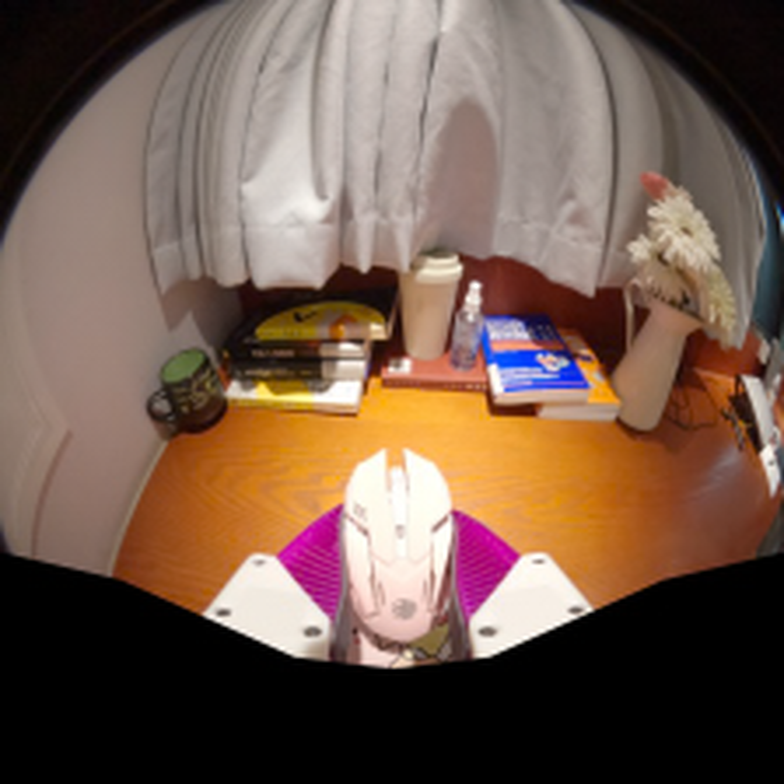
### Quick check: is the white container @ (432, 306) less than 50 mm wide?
no

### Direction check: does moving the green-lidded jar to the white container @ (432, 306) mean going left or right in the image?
right

